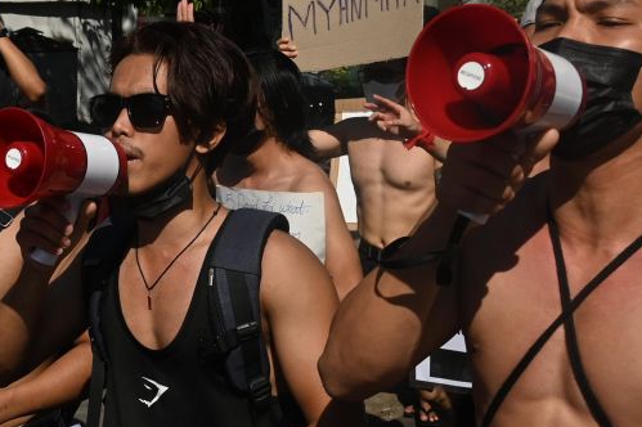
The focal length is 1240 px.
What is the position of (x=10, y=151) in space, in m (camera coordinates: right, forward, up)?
(-0.58, 2.30, 0.12)

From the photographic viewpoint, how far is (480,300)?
226 centimetres

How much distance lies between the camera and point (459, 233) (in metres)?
2.05

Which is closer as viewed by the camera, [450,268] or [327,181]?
[450,268]

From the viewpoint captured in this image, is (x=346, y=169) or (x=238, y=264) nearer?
(x=238, y=264)

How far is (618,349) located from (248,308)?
32.1 inches

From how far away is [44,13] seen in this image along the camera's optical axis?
49.0ft

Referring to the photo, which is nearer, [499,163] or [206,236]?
[499,163]

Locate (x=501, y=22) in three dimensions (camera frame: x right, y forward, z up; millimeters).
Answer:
(252, 1755, 268)

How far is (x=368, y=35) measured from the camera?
16.6 ft

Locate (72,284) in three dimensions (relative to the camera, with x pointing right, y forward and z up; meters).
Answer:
(-0.63, 3.11, -0.18)

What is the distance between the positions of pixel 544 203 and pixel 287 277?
595 mm

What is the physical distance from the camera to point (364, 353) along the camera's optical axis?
2224 millimetres

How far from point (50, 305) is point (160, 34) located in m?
0.76

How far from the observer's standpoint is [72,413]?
3.57 metres

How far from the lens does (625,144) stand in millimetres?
2126

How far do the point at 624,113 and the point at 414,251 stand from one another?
0.41 m

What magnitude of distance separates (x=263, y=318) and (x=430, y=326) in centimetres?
49

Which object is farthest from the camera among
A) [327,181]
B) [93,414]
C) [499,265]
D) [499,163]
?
[327,181]

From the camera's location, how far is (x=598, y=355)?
82.5 inches

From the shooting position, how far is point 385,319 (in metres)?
2.19

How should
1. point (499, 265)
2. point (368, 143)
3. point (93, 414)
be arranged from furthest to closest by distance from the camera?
point (368, 143)
point (93, 414)
point (499, 265)

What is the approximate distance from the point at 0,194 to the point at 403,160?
4.29 meters
